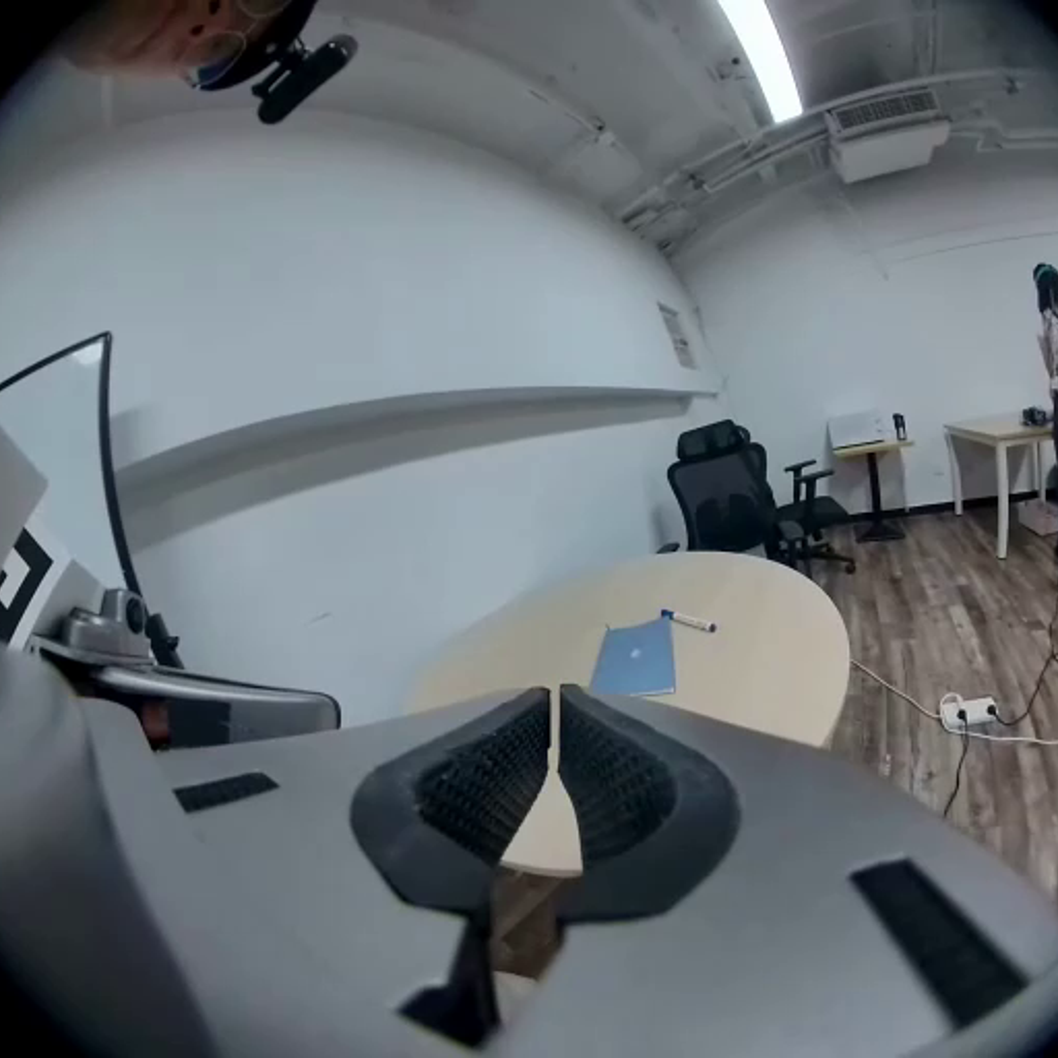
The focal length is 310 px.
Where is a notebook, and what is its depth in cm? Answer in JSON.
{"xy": [635, 660], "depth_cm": 57.1}
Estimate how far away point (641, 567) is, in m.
1.06
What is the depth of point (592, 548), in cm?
148.6
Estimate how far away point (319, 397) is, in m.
0.64
